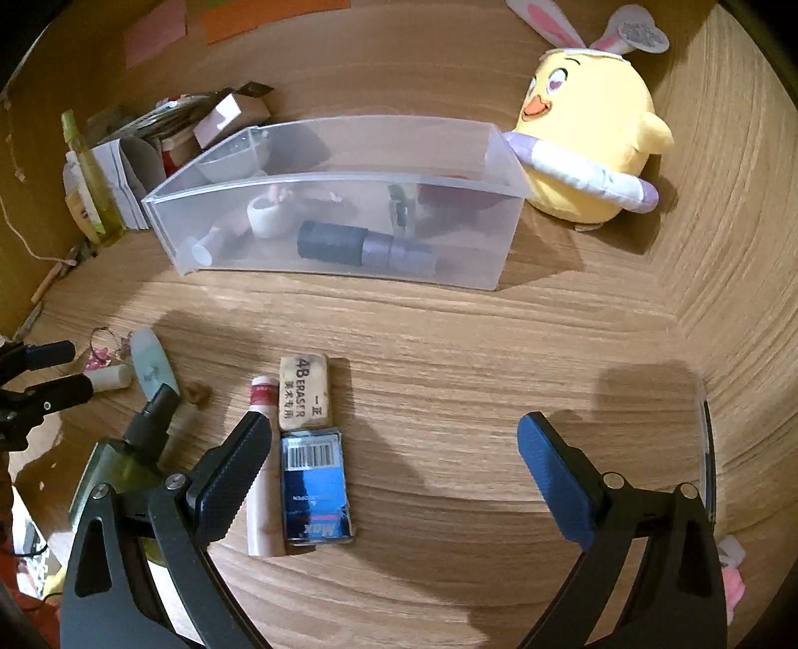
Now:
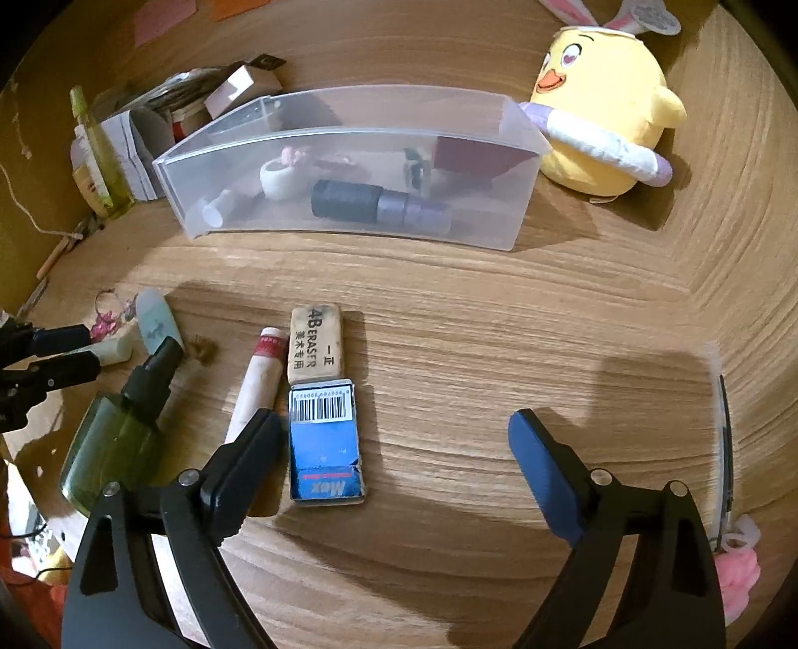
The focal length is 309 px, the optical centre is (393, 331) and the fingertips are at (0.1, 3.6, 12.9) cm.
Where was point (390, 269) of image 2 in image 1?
[375, 313]
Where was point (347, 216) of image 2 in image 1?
[333, 258]
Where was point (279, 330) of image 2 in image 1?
[269, 378]
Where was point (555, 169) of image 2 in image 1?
[541, 200]
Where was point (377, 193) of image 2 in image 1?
[362, 236]
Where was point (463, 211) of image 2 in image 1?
[448, 248]
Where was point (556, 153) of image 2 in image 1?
[541, 184]
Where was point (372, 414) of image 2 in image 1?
[358, 460]
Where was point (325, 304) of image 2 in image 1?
[313, 353]
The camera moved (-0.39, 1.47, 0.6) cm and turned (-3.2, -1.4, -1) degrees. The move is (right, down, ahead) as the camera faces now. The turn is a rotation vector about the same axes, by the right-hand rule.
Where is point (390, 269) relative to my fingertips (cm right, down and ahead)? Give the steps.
Same point in image 1: (375, 313)
Lens distortion: small
Corrected for the turn = (375, 313) rotated by (3.2, 1.4, 1) degrees = (383, 295)
Disparity in y = 295 - 269 = 26 px
Pixels from centre = 295 - 331 = -36 px
Depth = (focal length * move down - pixels from centre * move ahead) / disparity = (309 * 1.47 - (-36) * 0.6) / 26 = (454.23 - (-21.6)) / 26 = 475.83 / 26 = 18.3 cm
Right of the camera = (x - centre x) * depth / focal length = (390 - 393) * 18.3 / 309 = -0.2 cm
Down from the camera = (y - centre y) * depth / focal length = (269 - 331) * 18.3 / 309 = -3.7 cm
From the fingertips = (right, down, depth) - fingertips = (-0.2, -3.7, 18.3) - (0.1, 3.6, 12.9) = (-0.3, -7.3, 5.4) cm
Would the fingertips close on that exact spot? no
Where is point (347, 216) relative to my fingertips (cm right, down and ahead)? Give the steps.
Same point in image 1: (333, 258)
Lens distortion: too large to triangulate
Depth by eye ~ 18.4 cm
Right of the camera ~ -2.9 cm
Down from the camera ~ -7.3 cm
From the fingertips = (right, down, depth) - fingertips = (-2.9, -7.3, 18.4) - (0.1, 3.6, 12.9) = (-3.0, -10.9, 5.5) cm
Would the fingertips close on that exact spot? no
